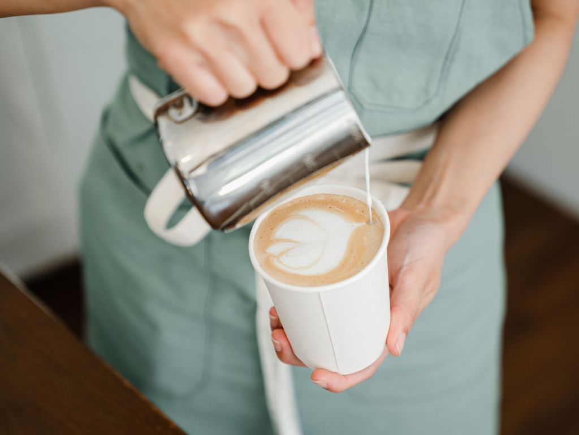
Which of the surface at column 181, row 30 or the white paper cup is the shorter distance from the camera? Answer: the surface at column 181, row 30
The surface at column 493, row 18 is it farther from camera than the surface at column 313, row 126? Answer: yes
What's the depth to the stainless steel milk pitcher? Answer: 48.0 cm
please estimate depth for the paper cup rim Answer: 48.7 cm
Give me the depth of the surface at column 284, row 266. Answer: 51.3 cm
